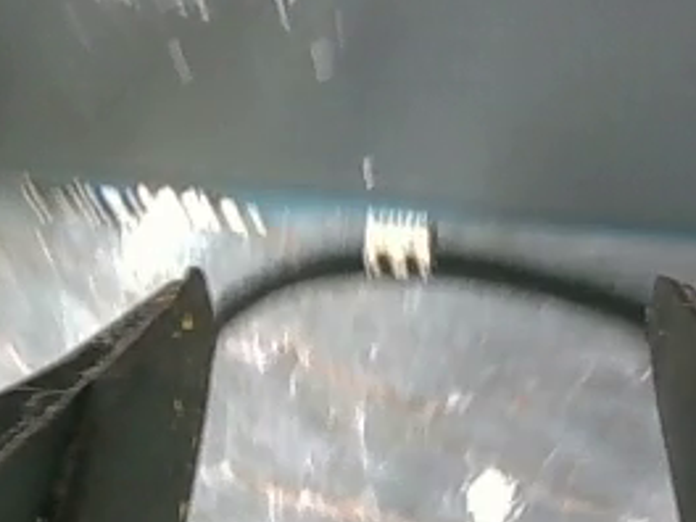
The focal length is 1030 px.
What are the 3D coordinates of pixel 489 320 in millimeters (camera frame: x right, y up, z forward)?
(35, -14, 253)

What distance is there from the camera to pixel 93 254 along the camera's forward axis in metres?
0.283

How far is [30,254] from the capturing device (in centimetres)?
28.9

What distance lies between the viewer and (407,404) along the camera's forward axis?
0.873ft

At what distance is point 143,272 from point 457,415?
90mm

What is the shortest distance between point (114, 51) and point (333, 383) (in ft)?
0.338

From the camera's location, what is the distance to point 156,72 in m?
0.215

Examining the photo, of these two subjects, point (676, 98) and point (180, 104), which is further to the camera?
point (180, 104)

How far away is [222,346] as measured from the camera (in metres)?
0.278

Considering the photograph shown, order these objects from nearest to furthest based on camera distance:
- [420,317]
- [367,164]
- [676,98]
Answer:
1. [676,98]
2. [367,164]
3. [420,317]

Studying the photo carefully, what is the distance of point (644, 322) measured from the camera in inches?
9.48

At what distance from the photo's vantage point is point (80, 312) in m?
0.289

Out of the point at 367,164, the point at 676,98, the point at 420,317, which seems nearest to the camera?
the point at 676,98

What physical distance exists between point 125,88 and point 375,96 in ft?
0.178

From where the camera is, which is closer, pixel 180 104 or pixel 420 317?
pixel 180 104

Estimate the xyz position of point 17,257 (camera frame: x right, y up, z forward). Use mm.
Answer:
(-89, 2, 291)

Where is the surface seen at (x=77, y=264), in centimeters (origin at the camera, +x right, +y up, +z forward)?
(-7.2, 0.0, 28.6)

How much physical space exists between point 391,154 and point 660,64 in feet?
0.180

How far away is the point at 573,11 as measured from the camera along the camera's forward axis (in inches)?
7.29

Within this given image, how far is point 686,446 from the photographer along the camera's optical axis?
0.128 meters

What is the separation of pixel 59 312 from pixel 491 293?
0.120m

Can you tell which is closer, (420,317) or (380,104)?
(380,104)

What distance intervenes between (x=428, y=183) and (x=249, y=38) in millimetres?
46
